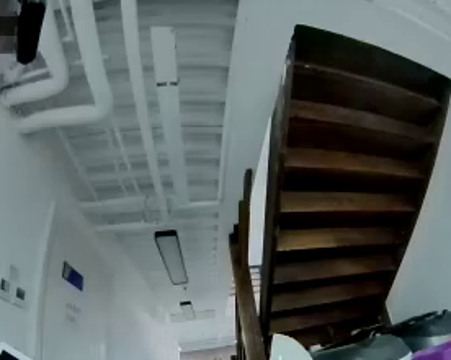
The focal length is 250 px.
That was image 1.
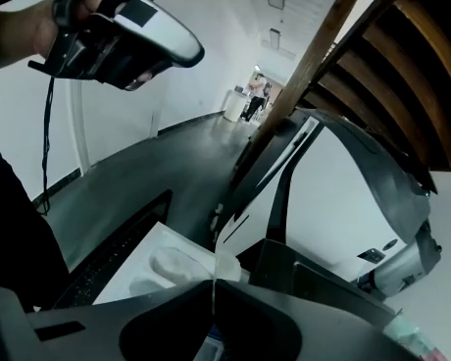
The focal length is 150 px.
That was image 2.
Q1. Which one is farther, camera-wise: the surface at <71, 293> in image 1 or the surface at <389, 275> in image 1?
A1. the surface at <389, 275> in image 1

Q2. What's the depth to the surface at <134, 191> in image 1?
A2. 199 centimetres

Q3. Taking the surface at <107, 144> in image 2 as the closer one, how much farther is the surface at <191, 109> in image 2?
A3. 131 centimetres

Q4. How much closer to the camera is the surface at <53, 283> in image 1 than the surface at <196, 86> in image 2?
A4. 98 centimetres

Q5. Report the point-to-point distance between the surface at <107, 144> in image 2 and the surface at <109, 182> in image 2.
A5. 44 centimetres

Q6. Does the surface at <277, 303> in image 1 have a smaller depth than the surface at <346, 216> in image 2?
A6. nope

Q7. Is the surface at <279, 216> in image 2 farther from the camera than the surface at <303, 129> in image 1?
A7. nope

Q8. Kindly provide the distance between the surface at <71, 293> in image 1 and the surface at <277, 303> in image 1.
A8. 151 centimetres

